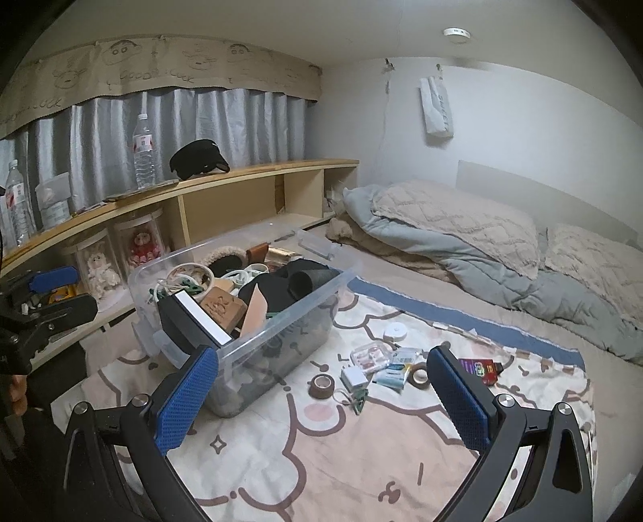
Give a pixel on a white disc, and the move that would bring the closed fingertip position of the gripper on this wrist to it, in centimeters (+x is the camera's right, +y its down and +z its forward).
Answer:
[395, 331], offset (16.5, 9.2, 41.9)

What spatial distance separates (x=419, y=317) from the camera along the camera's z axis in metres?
0.57

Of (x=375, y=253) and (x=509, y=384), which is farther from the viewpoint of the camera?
(x=375, y=253)

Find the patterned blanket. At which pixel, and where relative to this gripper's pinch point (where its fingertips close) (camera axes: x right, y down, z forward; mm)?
[342, 462], offset (26, 236, 158)

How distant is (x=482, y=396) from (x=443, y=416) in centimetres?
37.9

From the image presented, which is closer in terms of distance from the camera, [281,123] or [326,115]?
[281,123]

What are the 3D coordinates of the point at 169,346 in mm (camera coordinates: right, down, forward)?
(-178, 81, 237)

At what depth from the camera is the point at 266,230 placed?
56.6 cm

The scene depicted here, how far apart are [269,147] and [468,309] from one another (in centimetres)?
114.6

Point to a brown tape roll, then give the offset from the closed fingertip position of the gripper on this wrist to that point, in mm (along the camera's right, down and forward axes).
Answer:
(322, 386), offset (-4, 160, 281)

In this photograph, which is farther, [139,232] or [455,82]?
[455,82]

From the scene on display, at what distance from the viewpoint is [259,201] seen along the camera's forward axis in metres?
1.16

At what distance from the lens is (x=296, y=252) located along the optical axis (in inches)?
22.36

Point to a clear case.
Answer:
[370, 355]

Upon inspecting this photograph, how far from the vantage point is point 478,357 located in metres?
0.45

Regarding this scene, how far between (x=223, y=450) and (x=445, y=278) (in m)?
0.81

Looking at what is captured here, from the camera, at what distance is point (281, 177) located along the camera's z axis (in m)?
1.22

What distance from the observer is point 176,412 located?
2.63 inches

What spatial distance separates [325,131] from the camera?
133.7 centimetres

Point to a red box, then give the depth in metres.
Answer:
(480, 368), 0.406 metres

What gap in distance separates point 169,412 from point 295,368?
0.43 metres

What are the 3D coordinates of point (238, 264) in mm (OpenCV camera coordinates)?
(-174, -25, 481)

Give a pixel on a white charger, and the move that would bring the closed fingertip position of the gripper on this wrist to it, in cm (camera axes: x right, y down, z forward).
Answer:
[354, 378], offset (5.4, 15.0, 29.5)
